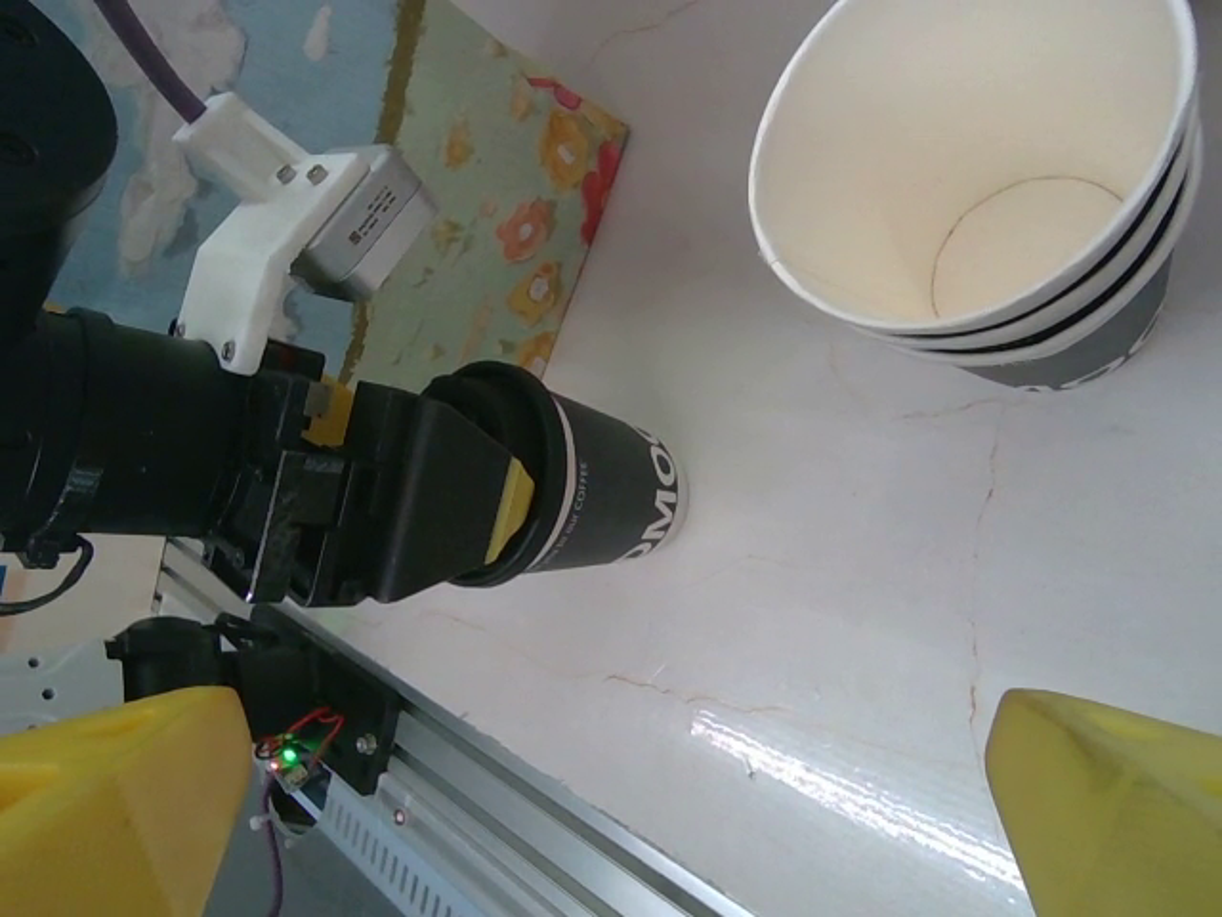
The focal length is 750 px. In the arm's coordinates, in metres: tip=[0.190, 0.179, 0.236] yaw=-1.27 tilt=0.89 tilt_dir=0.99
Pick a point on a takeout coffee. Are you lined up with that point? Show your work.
Takeout coffee: pixel (606, 491)
Where the gripper would land if it went straight down: (1007, 641)
Gap right in the picture ≈ -0.124 m
Gap up in the picture ≈ 0.056 m
Picture right, in the arm's axes = (cos(yaw), sin(yaw)) = (cos(-1.27), sin(-1.27)) = (0.296, -0.955)
Picture up, in the arm's axes = (-sin(yaw), cos(yaw)) = (0.955, 0.296)
Move = gap right * picture right + gap up * picture up = -0.124 * (0.296, -0.955) + 0.056 * (0.955, 0.296) = (0.017, 0.135) m
Target = tip + move = (0.190, 0.179) + (0.017, 0.135) = (0.207, 0.314) m
Distance to move = sqrt(0.017^2 + 0.135^2) = 0.136 m
Lined up (within 0.02 m)? 0.136 >= 0.02, so no
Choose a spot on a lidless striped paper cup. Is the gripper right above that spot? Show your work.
Lidless striped paper cup: pixel (993, 182)
Where the gripper would land if it went straight down: (1007, 641)
Gap right in the picture ≈ 0.019 m
Gap up in the picture ≈ 0.147 m
Picture right, in the arm's axes = (cos(yaw), sin(yaw)) = (cos(-1.27), sin(-1.27)) = (0.296, -0.955)
Picture up, in the arm's axes = (-sin(yaw), cos(yaw)) = (0.955, 0.296)
Move = gap right * picture right + gap up * picture up = 0.019 * (0.296, -0.955) + 0.147 * (0.955, 0.296) = (0.146, 0.025) m
Target = tip + move = (0.190, 0.179) + (0.146, 0.025) = (0.336, 0.204) m
Distance to move = sqrt(0.146^2 + 0.025^2) = 0.148 m
Lined up (within 0.02 m)? 0.148 >= 0.02, so no
